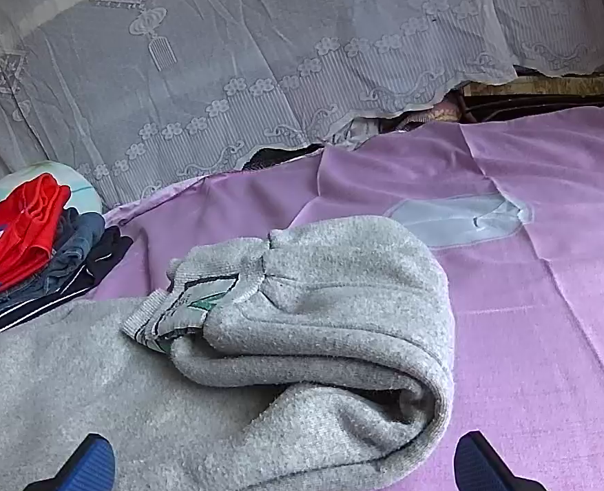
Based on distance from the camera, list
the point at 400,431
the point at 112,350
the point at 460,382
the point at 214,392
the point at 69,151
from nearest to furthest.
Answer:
the point at 400,431
the point at 460,382
the point at 214,392
the point at 112,350
the point at 69,151

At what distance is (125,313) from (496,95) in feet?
2.417

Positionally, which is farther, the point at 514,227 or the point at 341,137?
the point at 341,137

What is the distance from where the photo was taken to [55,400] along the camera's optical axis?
0.721ft

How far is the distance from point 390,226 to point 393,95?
22.89 inches

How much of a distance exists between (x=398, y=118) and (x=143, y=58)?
57.9cm

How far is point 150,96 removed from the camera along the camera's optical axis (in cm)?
89.7

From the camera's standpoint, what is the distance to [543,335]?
198 mm

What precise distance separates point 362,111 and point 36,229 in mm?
615

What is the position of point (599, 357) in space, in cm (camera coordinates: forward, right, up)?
(16.8, 14.9, -4.8)

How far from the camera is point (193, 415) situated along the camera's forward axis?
0.193m

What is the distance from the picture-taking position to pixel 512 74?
0.671 metres

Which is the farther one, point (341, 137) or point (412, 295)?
point (341, 137)

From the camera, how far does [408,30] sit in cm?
71.5

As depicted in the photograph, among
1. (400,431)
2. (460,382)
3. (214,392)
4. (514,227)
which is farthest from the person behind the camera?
(514,227)

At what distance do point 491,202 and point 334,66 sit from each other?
509mm

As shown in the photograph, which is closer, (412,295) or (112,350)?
(412,295)

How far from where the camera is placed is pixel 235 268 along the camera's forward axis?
0.267m

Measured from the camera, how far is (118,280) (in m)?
0.462

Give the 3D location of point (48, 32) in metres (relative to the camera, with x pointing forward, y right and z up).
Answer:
(0.854, -0.631, 0.585)

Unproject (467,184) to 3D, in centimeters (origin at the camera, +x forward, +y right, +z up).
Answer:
(48.8, 20.1, 7.9)

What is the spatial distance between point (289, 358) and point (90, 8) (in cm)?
104.9

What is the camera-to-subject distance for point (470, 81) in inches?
27.99
